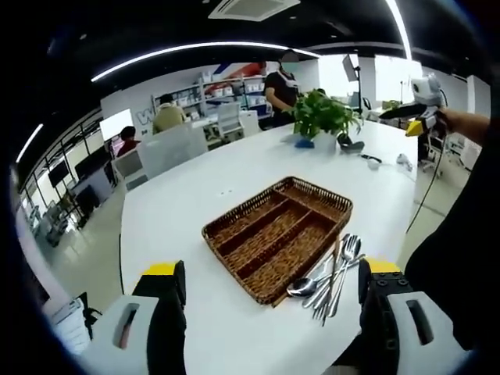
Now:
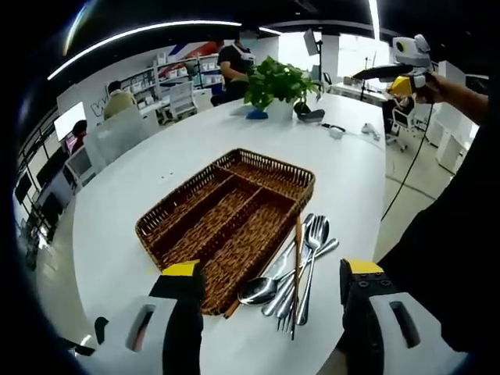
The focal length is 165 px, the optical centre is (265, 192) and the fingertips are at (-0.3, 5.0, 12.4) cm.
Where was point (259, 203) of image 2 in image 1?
[308, 223]
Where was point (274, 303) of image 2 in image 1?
[313, 298]
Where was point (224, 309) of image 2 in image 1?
[273, 300]
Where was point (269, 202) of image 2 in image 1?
[316, 222]
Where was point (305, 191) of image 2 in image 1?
[345, 215]
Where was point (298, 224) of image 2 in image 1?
[337, 241]
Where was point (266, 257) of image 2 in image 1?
[310, 263]
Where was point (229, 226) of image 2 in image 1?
[284, 238]
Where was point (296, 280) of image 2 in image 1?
[331, 282]
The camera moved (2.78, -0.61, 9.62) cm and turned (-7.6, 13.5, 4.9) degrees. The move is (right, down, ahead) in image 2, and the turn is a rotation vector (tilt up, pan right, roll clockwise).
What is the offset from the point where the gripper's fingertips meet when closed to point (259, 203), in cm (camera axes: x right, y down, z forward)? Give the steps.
In image 1: (308, 223)
Lens distortion: too large to triangulate
Estimated depth ≈ 35.3 cm
Right of the camera = (x - centre x) * depth / focal length = (259 - 265) * 35.3 / 165 = -1.3 cm
Down from the camera = (y - centre y) * depth / focal length = (203 - 192) * 35.3 / 165 = 2.4 cm
From the fingertips = (right, down, depth) - fingertips = (-1.3, 2.4, 35.3) - (-0.3, 5.0, 12.4) = (-1.0, -2.6, 22.9) cm
Between the fingers? no
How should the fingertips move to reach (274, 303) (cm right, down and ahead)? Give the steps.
In image 1: (313, 298)
Lens distortion: too large to triangulate
Estimated depth ≈ 21.6 cm
Right of the camera ≈ 1.4 cm
Down from the camera ≈ 17.4 cm
From the fingertips = (right, down, depth) - fingertips = (1.4, 17.4, 21.6) - (-0.3, 5.0, 12.4) = (1.7, 12.4, 9.2) cm
Between the fingers? no
